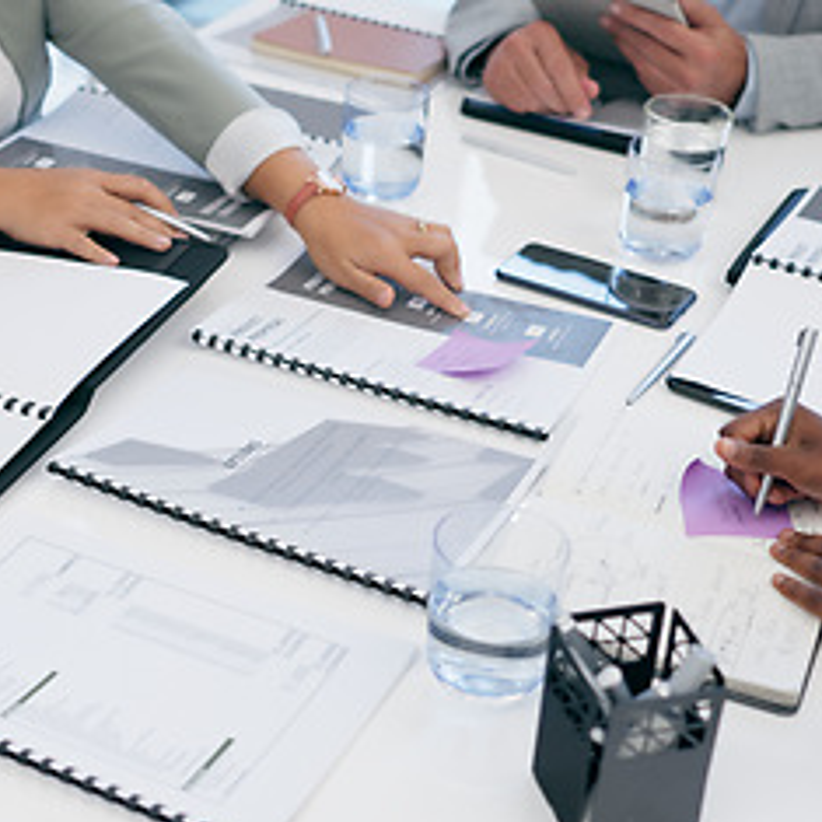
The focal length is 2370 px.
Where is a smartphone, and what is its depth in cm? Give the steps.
Position in the image: (599, 285)
Edge pixels: (498, 267), (690, 306)
Size in pixels = sqrt((690 - 498)**2 + (306 - 267)**2) = 196 px
Physical size ~ 13.0 cm
Depth = focal length * physical size / size in pixels = 2370 * 13.0 / 196 = 157.2 cm
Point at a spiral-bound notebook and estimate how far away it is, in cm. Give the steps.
Position in the image: (292, 470)
Edge pixels: (71, 442), (512, 498)
Size in pixels = sqrt((512 - 71)**2 + (498 - 442)**2) = 445 px
Physical size ~ 25.1 cm
Depth = focal length * physical size / size in pixels = 2370 * 25.1 / 445 = 133.7 cm
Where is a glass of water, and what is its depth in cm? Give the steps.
Position in the image: (494, 599)
Edge pixels: (480, 694), (508, 508)
Size in pixels = sqrt((508 - 480)**2 + (694 - 508)**2) = 188 px
Physical size ~ 9.6 cm
Depth = focal length * physical size / size in pixels = 2370 * 9.6 / 188 = 121.0 cm
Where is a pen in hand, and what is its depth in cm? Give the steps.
Position in the image: (788, 407)
Edge pixels: (757, 512), (809, 327)
Size in pixels = sqrt((809 - 757)**2 + (512 - 327)**2) = 192 px
Physical size ~ 10.6 cm
Depth = focal length * physical size / size in pixels = 2370 * 10.6 / 192 = 130.8 cm
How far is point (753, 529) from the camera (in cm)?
130.5
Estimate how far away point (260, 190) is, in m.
1.63
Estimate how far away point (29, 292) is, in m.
1.48
